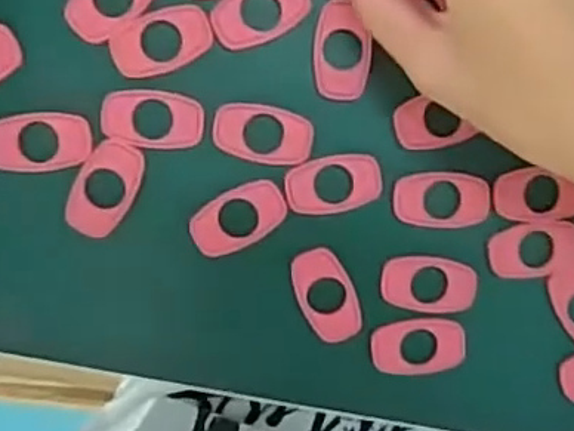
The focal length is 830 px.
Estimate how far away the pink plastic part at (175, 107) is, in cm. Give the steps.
Edge pixels: (100, 120), (204, 120)
True span ~ 3.4 cm
Apparent span = 204 - 100 = 104 px
Depth = focal length * true span / apparent span = 830 * 3.4 / 104 = 27.1 cm
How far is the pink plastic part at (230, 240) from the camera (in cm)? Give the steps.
Edge pixels: (194, 243), (283, 194)
True span ~ 3.4 cm
Apparent span = sqrt((283 - 194)**2 + (243 - 194)**2) = 102 px
Depth = focal length * true span / apparent span = 830 * 3.4 / 102 = 27.7 cm
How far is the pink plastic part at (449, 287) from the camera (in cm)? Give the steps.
Edge pixels: (380, 278), (476, 290)
True span ~ 3.3 cm
Apparent span = sqrt((476 - 380)**2 + (290 - 278)**2) = 97 px
Depth = focal length * true span / apparent span = 830 * 3.3 / 97 = 28.2 cm
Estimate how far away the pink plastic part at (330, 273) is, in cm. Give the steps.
Edge pixels: (306, 250), (343, 341)
True span ~ 3.4 cm
Apparent span = sqrt((343 - 306)**2 + (341 - 250)**2) = 98 px
Depth = focal length * true span / apparent span = 830 * 3.4 / 98 = 28.8 cm
